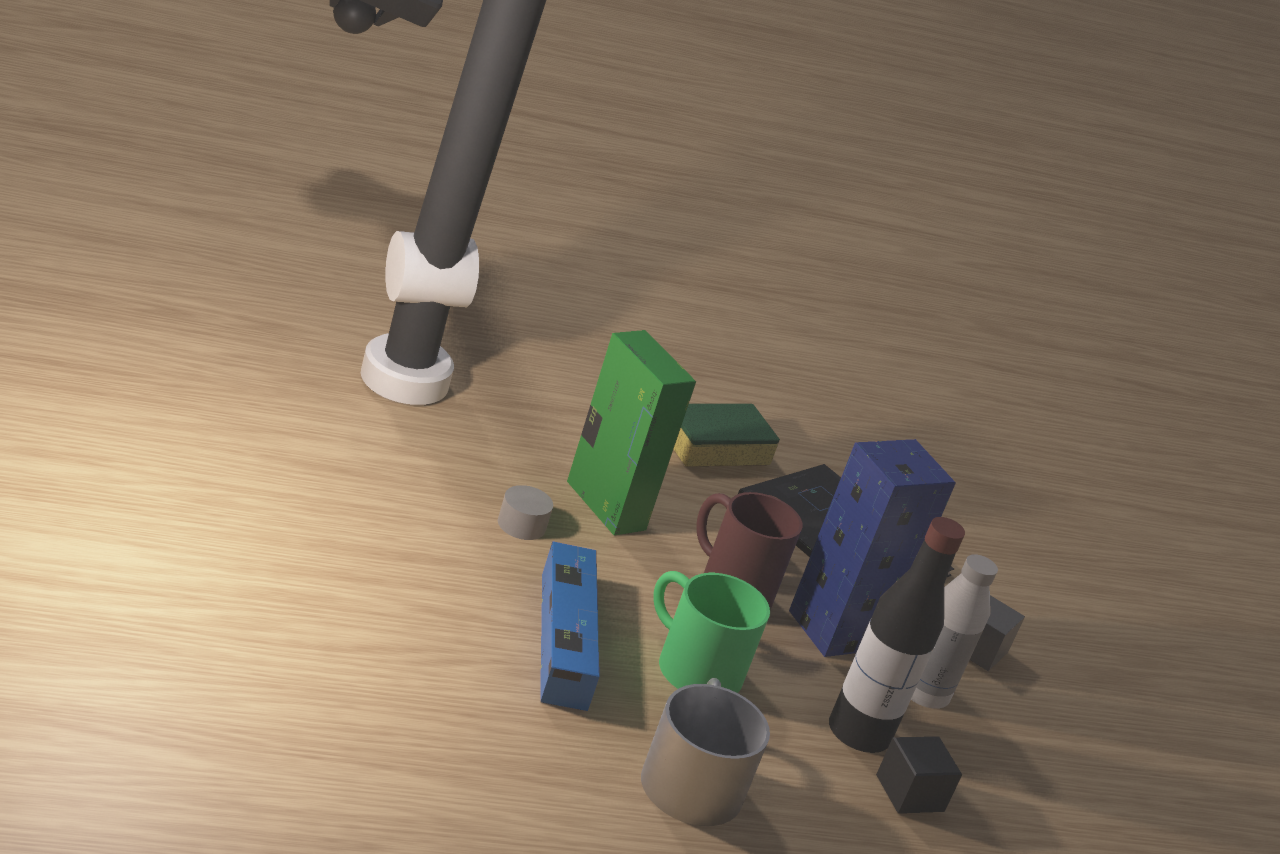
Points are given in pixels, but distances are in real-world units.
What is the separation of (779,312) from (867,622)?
2.183ft

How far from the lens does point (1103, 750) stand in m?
1.856

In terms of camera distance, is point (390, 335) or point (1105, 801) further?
point (390, 335)

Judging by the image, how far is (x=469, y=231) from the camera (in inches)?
76.64

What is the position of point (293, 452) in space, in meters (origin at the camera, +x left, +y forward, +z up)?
(0.335, 1.905, -0.025)

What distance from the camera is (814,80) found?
315.5cm

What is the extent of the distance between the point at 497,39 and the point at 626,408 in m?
0.369

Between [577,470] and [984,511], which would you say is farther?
[984,511]

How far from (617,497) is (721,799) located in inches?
15.85

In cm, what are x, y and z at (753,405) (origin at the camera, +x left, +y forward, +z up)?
(-12.4, 215.2, 2.4)

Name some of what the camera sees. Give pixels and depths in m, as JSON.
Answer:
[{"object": "mug", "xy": [699, 772], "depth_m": 1.589}, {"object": "cylinder", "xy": [525, 512], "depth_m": 1.873}]

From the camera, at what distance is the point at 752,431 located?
210.5cm

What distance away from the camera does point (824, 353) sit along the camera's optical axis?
2.377m

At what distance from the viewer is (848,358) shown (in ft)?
7.818

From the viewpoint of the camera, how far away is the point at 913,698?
1.839 metres

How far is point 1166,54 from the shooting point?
380.2 centimetres

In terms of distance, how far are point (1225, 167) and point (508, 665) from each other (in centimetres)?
206.7

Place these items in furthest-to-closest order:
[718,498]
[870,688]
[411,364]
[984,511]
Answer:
[984,511], [411,364], [718,498], [870,688]
